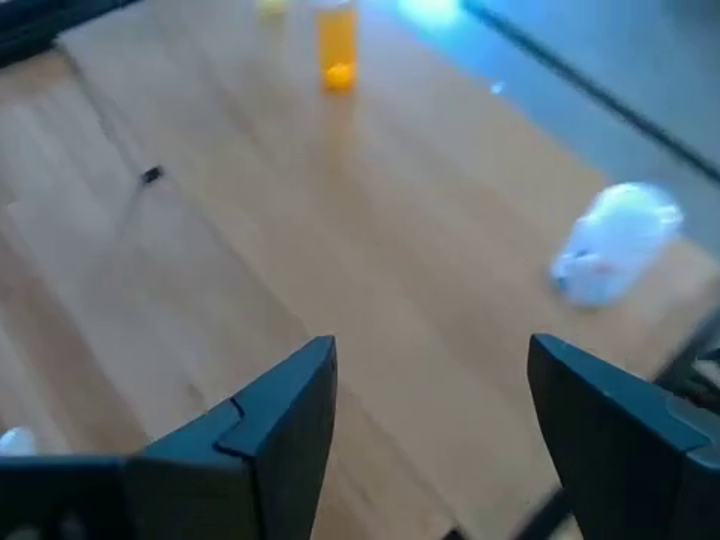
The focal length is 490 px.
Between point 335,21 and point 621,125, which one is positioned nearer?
point 335,21

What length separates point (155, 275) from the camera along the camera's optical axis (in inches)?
16.24

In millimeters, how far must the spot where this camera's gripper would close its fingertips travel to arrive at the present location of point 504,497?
125

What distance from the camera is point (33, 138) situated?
0.48 metres

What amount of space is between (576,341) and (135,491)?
23.1cm

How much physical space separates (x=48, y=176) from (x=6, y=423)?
223 millimetres

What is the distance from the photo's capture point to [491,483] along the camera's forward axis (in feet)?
0.66

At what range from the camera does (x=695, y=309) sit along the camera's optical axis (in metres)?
0.24

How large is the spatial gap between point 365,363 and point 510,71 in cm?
181.1

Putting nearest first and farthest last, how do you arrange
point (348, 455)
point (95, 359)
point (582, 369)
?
point (582, 369) < point (348, 455) < point (95, 359)

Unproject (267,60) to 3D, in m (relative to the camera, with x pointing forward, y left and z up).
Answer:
(0.323, 0.060, 0.137)

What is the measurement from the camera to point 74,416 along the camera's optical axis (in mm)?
358

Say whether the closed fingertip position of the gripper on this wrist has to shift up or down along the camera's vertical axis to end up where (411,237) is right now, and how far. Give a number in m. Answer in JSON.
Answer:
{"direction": "up", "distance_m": 0.036}

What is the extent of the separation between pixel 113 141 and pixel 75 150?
0.03m

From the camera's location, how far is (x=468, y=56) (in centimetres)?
179.3

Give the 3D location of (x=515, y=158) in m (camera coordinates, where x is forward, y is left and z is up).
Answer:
(0.286, -0.094, 0.067)

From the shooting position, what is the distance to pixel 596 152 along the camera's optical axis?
5.176ft

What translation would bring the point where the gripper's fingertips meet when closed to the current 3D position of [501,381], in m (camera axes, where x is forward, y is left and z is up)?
(0.113, -0.048, -0.033)

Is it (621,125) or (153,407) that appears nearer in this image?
(153,407)

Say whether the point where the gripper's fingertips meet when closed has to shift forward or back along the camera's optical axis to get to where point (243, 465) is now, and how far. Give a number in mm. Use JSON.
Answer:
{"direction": "back", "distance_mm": 52}

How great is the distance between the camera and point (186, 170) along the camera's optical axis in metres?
0.28

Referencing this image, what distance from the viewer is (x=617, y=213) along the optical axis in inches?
7.68

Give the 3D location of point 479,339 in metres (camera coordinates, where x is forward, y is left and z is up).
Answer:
(0.231, -0.058, -0.034)

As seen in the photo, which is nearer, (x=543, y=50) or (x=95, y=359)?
(x=95, y=359)

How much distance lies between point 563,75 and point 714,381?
167.9 cm

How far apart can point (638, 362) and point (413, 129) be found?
0.18 metres

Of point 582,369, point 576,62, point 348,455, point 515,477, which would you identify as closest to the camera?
point 582,369
